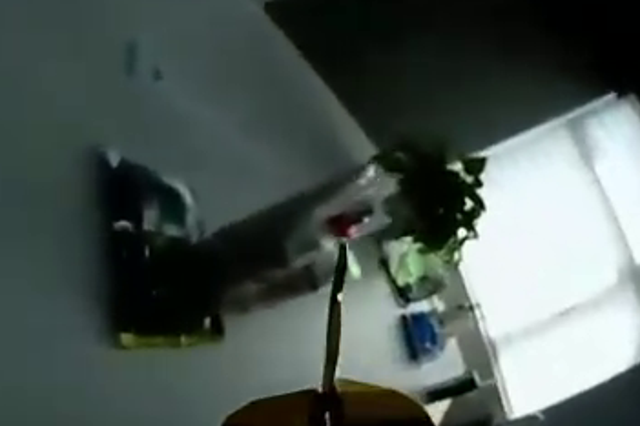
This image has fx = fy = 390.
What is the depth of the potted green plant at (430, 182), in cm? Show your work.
Physical size ≈ 27.5 cm
Edges: (417, 241), (438, 148)
Apparent size = √((438 − 417)² + (241 − 148)²) = 95 px
Distance from the camera = focal length × physical size / apparent size = 390 × 27.5 / 95 = 112.9 cm
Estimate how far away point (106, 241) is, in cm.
24.5
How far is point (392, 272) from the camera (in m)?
1.036
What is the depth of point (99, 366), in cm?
19.7
